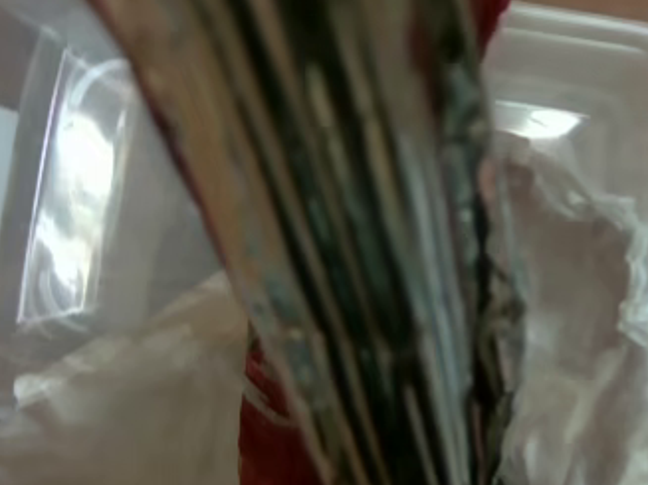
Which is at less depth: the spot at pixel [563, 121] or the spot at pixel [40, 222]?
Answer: spot at pixel [563, 121]
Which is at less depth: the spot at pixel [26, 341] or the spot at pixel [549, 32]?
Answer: spot at pixel [549, 32]
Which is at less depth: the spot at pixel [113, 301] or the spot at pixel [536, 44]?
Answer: spot at pixel [536, 44]
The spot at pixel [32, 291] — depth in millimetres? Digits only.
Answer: 354
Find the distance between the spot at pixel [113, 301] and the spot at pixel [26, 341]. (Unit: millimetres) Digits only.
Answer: 48
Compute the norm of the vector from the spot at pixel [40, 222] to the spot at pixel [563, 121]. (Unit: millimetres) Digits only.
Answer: 269
